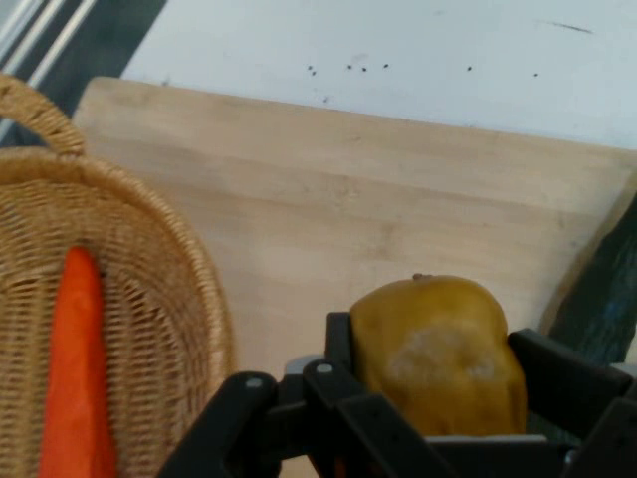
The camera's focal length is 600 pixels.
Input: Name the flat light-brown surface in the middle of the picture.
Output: a wooden board
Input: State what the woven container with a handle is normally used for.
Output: holding or carrying things
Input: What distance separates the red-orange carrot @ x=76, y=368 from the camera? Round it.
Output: Depth: 13 in.
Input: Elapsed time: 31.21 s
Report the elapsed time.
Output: The elapsed time is 31.21 s.
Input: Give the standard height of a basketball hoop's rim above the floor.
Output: 10 feet (about 3.05 m)
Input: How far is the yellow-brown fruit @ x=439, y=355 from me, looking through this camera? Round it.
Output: Approximately 6 in.
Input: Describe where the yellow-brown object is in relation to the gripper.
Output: The yellow-brown object is between the jaws of the black gripper.
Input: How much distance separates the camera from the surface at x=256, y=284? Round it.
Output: Somewhere near 14 in.
